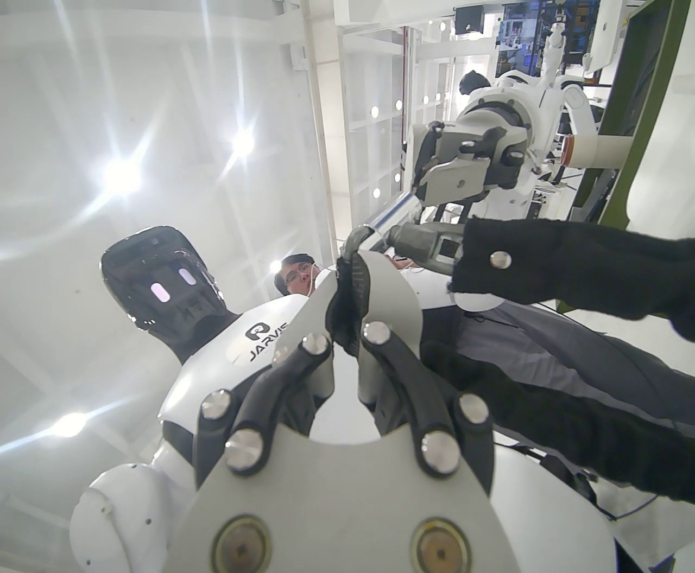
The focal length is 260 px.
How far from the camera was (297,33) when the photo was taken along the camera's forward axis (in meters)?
3.96

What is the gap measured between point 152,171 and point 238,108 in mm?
1533

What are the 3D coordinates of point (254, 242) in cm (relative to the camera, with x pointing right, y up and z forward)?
(-155.1, 58.3, 437.4)

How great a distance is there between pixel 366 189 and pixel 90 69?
15.541ft

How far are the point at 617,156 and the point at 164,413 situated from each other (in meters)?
1.00

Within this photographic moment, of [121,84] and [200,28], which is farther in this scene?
[200,28]

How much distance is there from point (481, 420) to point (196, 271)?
0.55 m

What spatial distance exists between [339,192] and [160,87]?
3.15m

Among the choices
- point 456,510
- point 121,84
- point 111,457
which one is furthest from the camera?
point 111,457

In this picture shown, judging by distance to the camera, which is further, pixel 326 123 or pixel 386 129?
pixel 386 129

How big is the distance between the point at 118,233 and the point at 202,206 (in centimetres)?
108.1

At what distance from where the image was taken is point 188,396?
0.33m

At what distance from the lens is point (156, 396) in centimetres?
364.0

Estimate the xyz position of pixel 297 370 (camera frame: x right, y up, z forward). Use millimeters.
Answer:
(-15, -28, 78)

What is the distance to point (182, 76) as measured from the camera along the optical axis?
10.360 ft

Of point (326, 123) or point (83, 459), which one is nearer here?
point (83, 459)

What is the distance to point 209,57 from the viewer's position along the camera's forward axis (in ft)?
10.82

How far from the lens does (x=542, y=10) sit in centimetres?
344.9

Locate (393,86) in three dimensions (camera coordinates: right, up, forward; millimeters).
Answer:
(1077, 4331, 5757)

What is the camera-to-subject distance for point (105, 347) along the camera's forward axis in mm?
3126

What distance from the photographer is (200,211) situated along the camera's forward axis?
145.14 inches

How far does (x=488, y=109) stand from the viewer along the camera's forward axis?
0.22m

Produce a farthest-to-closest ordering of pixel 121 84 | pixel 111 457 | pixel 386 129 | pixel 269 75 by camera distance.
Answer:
pixel 386 129, pixel 269 75, pixel 111 457, pixel 121 84
